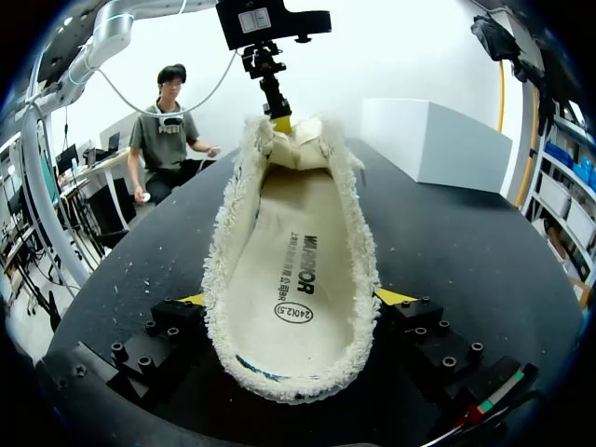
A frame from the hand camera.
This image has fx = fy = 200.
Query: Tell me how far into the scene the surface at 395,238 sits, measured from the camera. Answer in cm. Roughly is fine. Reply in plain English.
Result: Close to 17cm.
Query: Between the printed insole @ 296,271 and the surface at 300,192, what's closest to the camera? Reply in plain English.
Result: I'd say the printed insole @ 296,271.
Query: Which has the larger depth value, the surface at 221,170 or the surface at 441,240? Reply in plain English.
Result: The surface at 221,170 is the farther one.
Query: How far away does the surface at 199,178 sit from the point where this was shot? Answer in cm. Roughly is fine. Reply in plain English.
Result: Estimated at 31cm.
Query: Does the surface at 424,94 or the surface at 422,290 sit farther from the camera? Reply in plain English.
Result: The farther one is the surface at 424,94.
